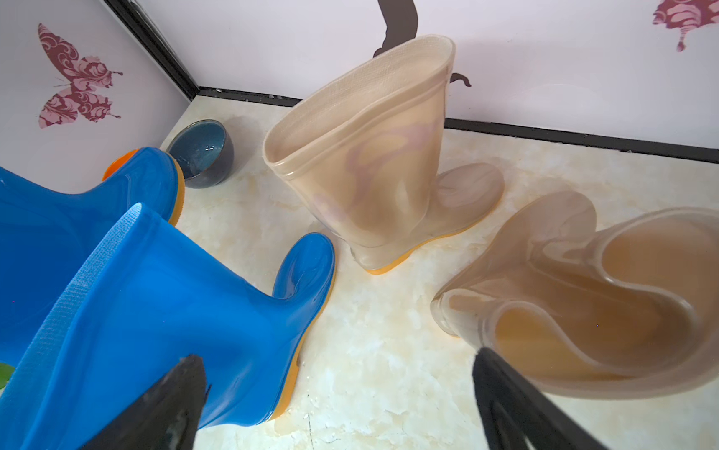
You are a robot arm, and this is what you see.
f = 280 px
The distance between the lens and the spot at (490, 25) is 0.400 meters.
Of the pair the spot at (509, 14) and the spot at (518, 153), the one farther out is the spot at (518, 153).
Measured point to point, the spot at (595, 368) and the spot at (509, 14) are 0.418 meters apart.
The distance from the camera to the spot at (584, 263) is 0.163 meters.
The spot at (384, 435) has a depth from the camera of 0.356 meters.
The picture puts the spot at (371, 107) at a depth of 0.202 meters.
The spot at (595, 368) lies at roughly 0.137 meters from the camera.
